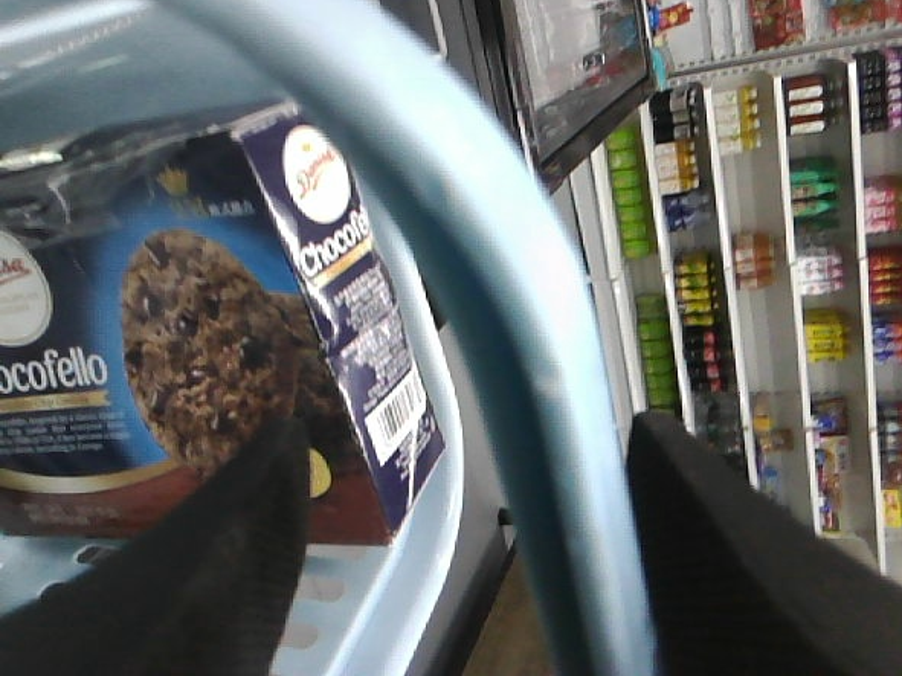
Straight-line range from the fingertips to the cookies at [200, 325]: 105 mm.
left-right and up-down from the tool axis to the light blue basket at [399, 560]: Left 21 mm, down 100 mm.
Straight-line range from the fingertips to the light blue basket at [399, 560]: 136 mm.
